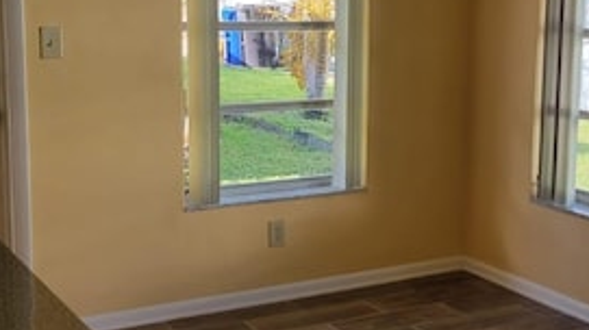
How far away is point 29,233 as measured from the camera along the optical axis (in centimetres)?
411

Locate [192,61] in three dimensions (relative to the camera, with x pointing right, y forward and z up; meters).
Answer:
(-0.42, 4.39, 0.43)

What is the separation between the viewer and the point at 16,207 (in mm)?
4091

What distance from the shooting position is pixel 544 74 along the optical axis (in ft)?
14.9

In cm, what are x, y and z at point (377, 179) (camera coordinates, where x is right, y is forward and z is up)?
(39, 487, -7)

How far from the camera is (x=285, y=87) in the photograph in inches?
183

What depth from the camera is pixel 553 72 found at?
4512mm

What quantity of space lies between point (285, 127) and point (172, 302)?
0.92m

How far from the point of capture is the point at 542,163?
461 centimetres

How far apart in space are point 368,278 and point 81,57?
1714 mm

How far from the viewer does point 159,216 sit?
14.4 feet

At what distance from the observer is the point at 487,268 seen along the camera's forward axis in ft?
16.4

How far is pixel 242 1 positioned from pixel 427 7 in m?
0.92

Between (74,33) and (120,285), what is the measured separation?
1.04 meters

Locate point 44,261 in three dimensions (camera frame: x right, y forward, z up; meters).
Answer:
(-0.97, 4.18, -0.38)

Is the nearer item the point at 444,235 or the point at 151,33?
the point at 151,33

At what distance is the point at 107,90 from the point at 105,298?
853mm

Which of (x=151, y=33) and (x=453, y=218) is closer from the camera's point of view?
(x=151, y=33)

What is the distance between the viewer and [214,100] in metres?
4.46

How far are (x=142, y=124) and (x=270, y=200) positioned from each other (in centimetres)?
70

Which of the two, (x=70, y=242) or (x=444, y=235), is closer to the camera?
(x=70, y=242)
